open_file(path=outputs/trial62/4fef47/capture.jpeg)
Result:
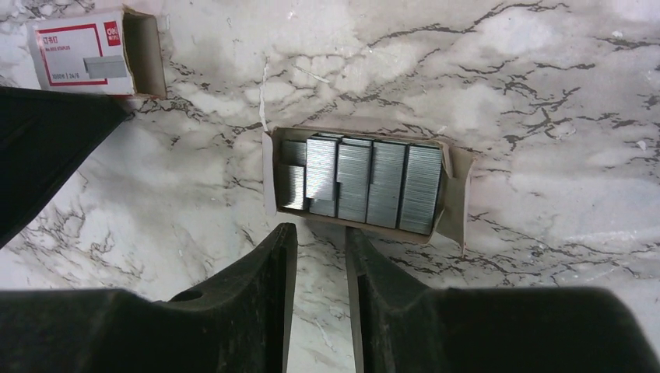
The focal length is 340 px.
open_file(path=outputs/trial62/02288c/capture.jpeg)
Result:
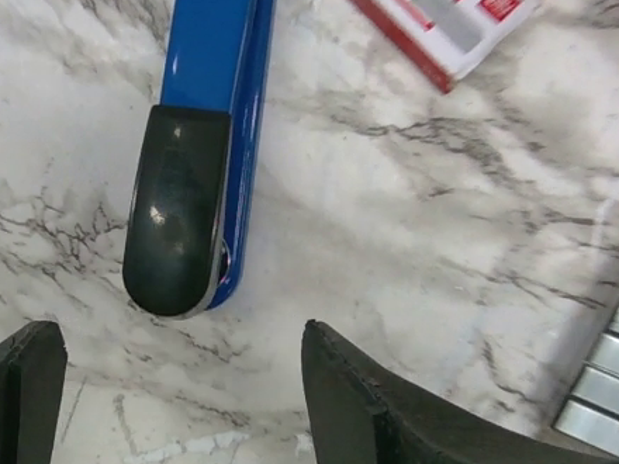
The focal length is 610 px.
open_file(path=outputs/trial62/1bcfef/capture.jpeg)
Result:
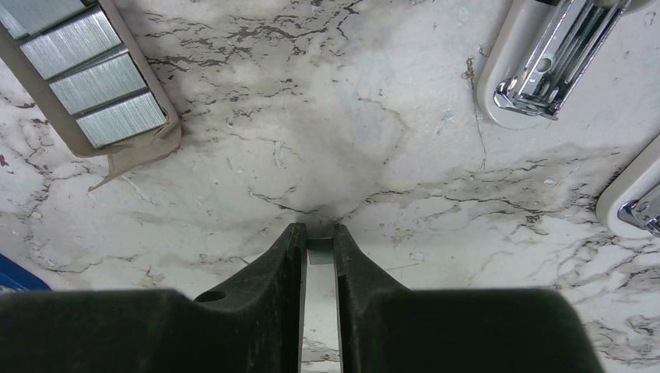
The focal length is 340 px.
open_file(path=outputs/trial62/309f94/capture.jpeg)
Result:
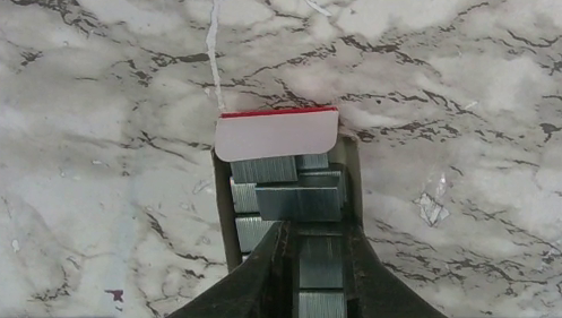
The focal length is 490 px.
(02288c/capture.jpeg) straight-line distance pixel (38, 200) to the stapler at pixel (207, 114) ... 9.7 cm.
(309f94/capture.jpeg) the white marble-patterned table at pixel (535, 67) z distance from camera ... 13.3 cm.
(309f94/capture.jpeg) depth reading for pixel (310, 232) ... 15.0 cm.
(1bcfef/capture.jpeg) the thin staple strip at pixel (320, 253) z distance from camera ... 15.5 cm.
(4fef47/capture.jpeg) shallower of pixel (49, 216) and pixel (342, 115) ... Pixel (342, 115).
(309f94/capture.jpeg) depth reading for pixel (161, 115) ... 15.7 cm.
